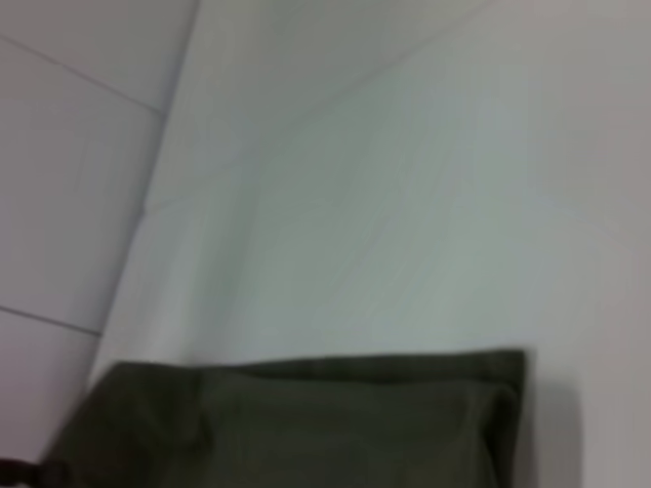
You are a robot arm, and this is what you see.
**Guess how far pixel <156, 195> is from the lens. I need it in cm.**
98.2

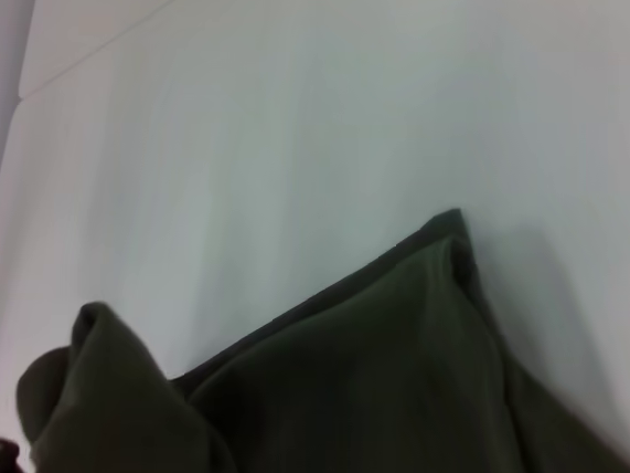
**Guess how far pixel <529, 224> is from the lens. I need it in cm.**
29.3

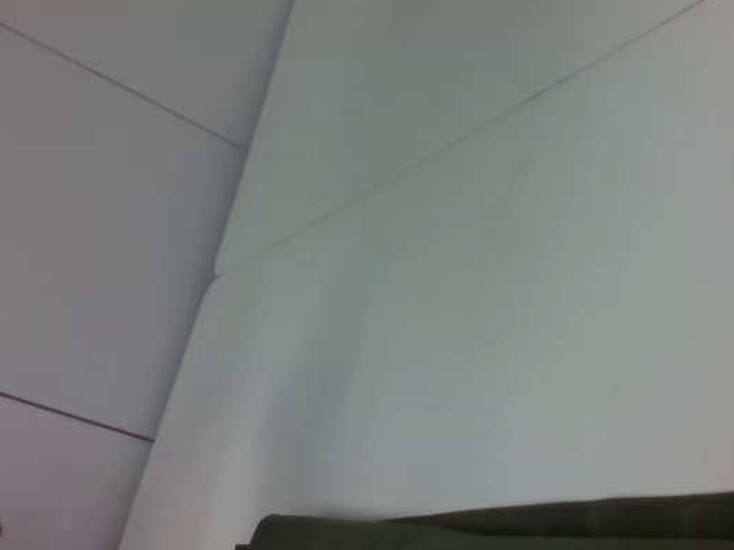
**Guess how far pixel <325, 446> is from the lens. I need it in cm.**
61.7

